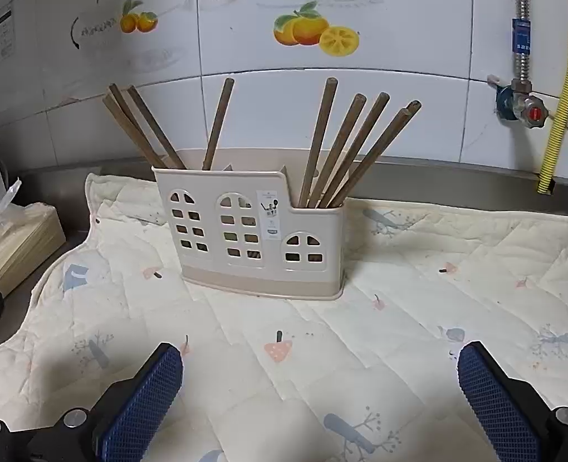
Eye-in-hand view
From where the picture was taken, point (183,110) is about 17.2 inches away.
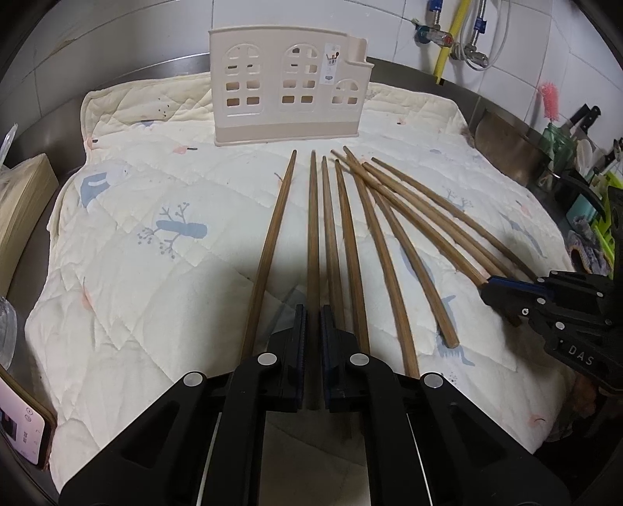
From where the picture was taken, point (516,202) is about 10.4 inches away.
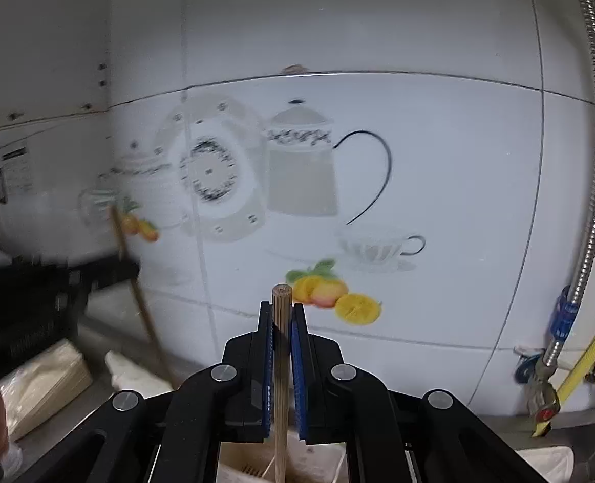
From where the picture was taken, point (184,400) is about 2.6 inches away.
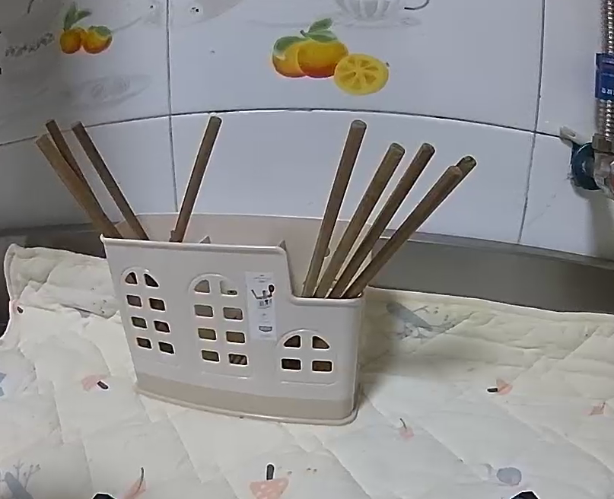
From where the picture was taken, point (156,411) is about 13.8 inches away.
